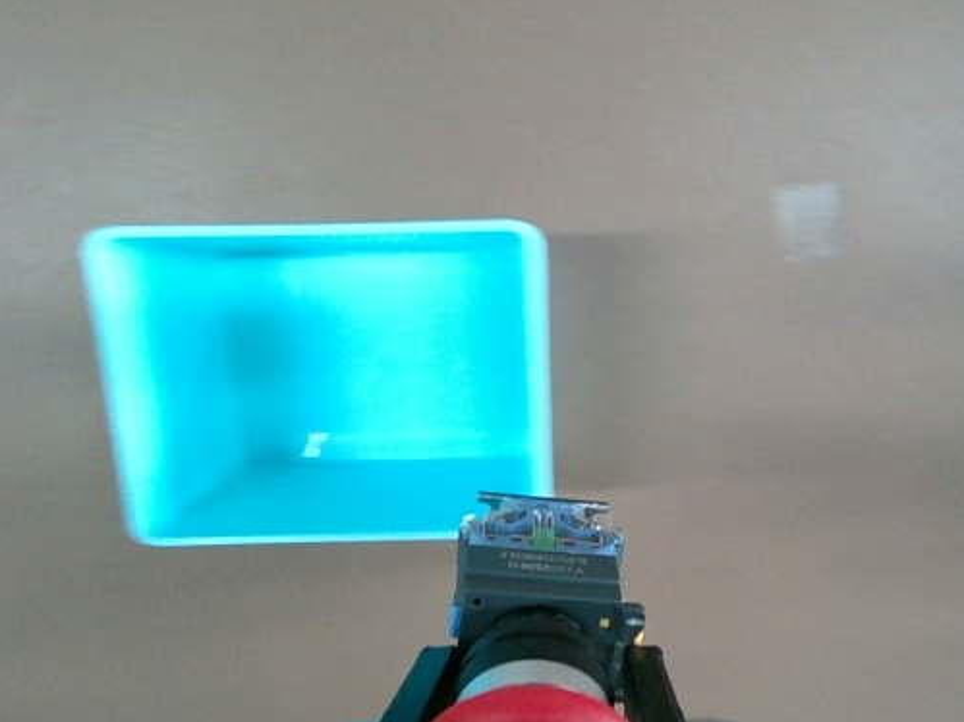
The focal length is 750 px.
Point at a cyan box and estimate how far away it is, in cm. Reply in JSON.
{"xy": [315, 383], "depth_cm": 32.0}
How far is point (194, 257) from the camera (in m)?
0.284
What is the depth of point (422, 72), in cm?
29.5
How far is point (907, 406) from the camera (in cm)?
33.1
